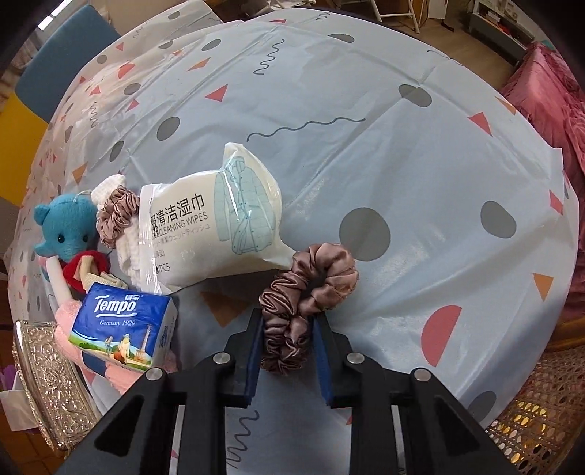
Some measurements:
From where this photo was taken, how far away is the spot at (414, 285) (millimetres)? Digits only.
115
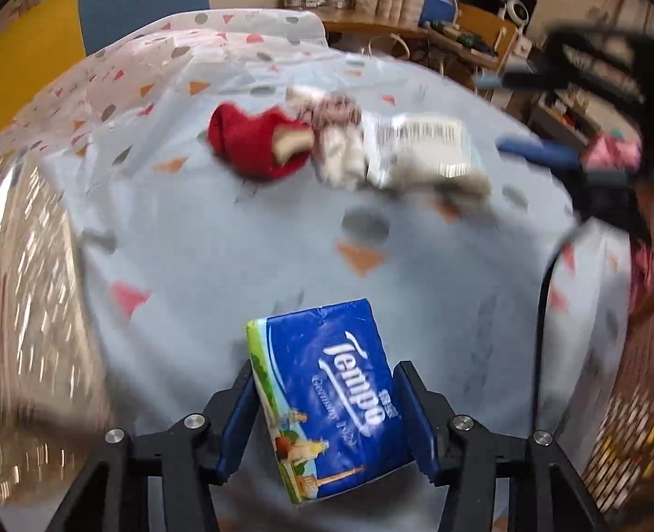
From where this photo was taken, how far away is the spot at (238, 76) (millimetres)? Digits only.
301
